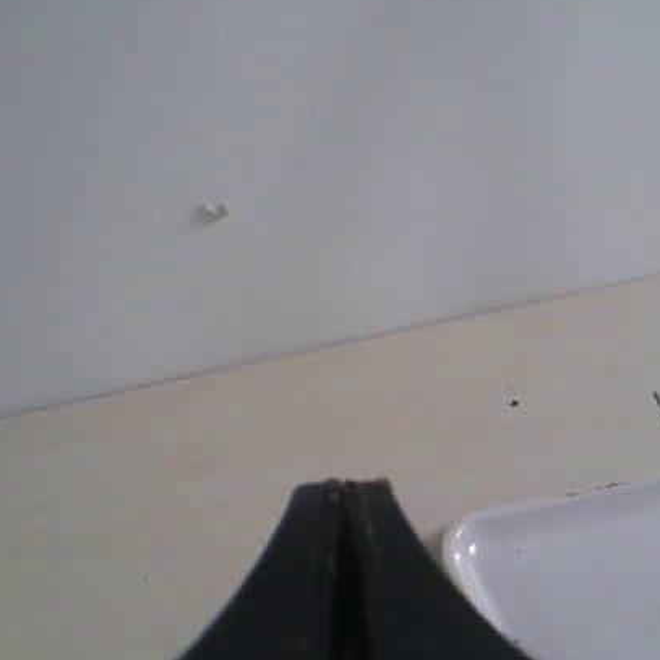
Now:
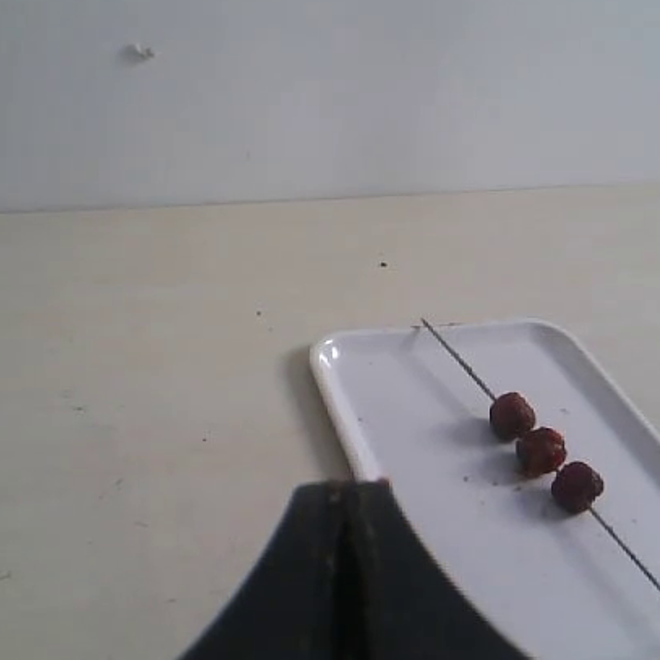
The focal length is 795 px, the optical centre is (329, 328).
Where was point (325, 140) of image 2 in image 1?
[426, 263]
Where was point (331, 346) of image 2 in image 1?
[465, 540]
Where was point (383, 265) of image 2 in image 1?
[514, 403]
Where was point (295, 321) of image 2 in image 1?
[419, 499]
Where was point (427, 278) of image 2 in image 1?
[568, 415]
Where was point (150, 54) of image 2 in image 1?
[223, 212]
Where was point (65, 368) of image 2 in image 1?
[159, 603]
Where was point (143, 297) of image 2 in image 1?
[242, 488]
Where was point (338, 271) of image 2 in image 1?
[460, 420]
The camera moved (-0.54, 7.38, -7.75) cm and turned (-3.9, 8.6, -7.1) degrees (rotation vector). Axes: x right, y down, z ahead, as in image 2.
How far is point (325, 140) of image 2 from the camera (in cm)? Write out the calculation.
Match in image 1: (426, 263)
Lens distortion: small
Corrected for the turn = (426, 263) rotated by (3.9, -8.6, 7.1) degrees = (317, 214)
Disparity in y = 214 − 140 = 74 px
Pixels from centre = 214 − 328 = -114 px
Depth = (focal length × move down − pixels from centre × move ahead) ÷ disparity = (795 × 7.38 − (-114) × (-7.75)) ÷ 74 = (5867.1 − 883.5) ÷ 74 = 4983.6 ÷ 74 = 67.3 cm
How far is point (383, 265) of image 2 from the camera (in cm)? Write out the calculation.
Match in image 1: (514, 403)
Lens distortion: small
Corrected for the turn = (514, 403) rotated by (3.9, -8.6, 7.1) degrees = (384, 362)
Disparity in y = 362 − 265 = 97 px
Pixels from centre = 362 − 328 = 34 px
Depth = (focal length × move down − pixels from centre × move ahead) ÷ disparity = (795 × 7.38 − 34 × (-7.75)) ÷ 97 = (5867.1 − (-263.5)) ÷ 97 = 6130.6 ÷ 97 = 63.2 cm
